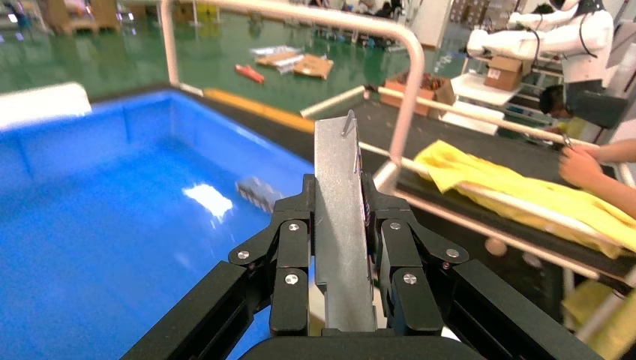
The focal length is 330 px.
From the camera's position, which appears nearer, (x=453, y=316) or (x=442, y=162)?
(x=453, y=316)

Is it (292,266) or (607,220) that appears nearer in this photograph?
(292,266)

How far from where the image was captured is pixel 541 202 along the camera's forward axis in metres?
0.89

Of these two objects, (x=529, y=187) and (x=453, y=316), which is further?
(x=529, y=187)

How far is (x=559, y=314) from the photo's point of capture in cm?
111.0

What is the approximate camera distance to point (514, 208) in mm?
882

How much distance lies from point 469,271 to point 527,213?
0.92 meters

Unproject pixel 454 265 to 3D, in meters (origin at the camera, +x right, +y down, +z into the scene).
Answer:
(0.042, 0.026, 0.102)

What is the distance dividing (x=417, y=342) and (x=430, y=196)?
95.7 cm

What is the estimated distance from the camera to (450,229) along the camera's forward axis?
1360mm

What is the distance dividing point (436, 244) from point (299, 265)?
0.155ft

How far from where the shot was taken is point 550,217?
2.740 ft

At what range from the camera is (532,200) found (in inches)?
35.27

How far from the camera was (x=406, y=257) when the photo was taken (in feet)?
0.34

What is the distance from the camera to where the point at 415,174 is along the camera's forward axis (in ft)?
3.39

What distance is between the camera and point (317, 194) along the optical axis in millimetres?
156

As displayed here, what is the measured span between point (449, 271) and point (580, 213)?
38.72 inches

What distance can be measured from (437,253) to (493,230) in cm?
93.0

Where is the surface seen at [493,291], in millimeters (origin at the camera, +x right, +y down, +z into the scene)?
(49, 30, 91)

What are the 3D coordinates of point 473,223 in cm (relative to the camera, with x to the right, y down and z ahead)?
(44.6, 11.3, 93.8)

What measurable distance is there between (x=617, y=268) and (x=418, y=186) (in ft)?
1.67
